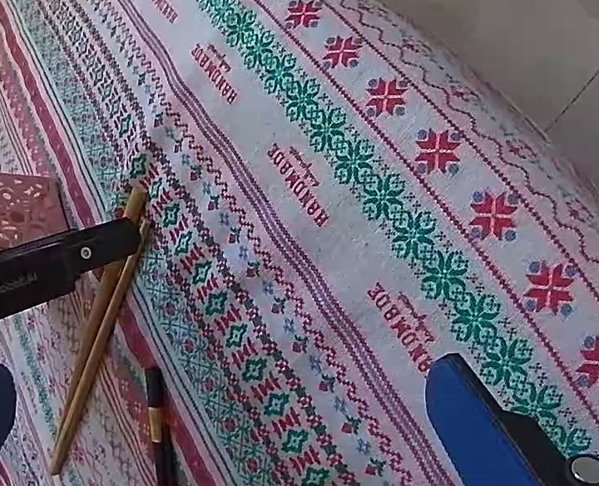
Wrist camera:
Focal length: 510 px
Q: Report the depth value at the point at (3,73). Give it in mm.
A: 402 mm.
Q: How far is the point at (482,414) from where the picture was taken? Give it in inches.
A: 3.6 in.
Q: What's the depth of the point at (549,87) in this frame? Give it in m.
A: 0.421 m.
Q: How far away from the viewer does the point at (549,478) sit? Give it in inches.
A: 2.9 in.
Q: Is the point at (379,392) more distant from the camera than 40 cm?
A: No.
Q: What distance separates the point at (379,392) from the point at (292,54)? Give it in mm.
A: 136 mm.
